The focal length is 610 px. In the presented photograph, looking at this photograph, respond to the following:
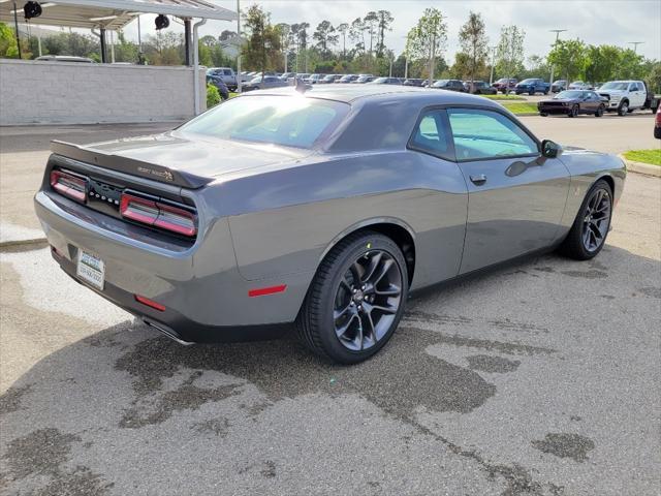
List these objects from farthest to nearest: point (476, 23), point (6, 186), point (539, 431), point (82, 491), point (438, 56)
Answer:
1. point (438, 56)
2. point (476, 23)
3. point (6, 186)
4. point (539, 431)
5. point (82, 491)

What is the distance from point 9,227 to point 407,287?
416 cm

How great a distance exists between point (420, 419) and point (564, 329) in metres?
1.59

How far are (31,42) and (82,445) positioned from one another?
178ft

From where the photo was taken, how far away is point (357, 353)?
3355 millimetres

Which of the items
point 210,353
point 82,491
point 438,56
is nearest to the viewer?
point 82,491

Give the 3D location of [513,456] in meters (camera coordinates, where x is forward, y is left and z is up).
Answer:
(2.62, -0.79, -0.90)

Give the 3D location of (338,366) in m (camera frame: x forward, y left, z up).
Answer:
(3.36, -0.04, -0.65)

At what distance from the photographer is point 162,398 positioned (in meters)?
2.99

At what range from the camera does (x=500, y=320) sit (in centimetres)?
407

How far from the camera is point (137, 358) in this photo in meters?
3.41

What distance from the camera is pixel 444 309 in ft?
13.9

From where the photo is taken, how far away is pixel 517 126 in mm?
4504

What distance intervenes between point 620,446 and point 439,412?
80 centimetres

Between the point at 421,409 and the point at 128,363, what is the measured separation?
161cm

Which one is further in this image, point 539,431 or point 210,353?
point 210,353

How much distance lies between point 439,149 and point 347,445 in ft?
6.37

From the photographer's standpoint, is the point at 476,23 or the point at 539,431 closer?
the point at 539,431

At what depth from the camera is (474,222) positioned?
3924mm

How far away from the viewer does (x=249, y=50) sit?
41.3 meters

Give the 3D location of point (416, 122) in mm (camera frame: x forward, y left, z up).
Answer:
(3688, -522, 760)

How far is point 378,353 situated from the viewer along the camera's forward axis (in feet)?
11.6

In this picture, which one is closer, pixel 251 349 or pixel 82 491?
pixel 82 491
